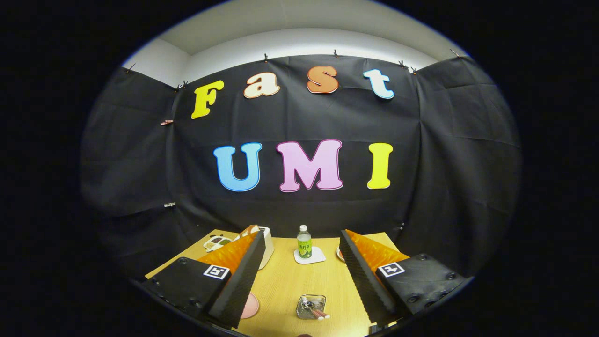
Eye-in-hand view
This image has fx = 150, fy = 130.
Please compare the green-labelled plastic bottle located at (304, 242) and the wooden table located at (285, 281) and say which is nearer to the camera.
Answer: Pretty sure it's the wooden table.
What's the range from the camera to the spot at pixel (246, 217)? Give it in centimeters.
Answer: Depth: 93.3 cm.
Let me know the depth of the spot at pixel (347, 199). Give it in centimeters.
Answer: Maybe 87.0 cm.
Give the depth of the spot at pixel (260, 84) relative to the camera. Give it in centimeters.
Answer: Estimated at 83.7 cm.
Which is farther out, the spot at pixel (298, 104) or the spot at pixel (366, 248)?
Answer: I'd go with the spot at pixel (298, 104).
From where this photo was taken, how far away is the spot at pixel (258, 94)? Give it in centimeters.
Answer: Roughly 84.5 cm.
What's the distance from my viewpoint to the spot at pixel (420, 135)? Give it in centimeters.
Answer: Roughly 80.9 cm.
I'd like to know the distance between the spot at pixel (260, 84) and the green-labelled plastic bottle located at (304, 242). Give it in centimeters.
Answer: About 110.0 cm, straight-line.
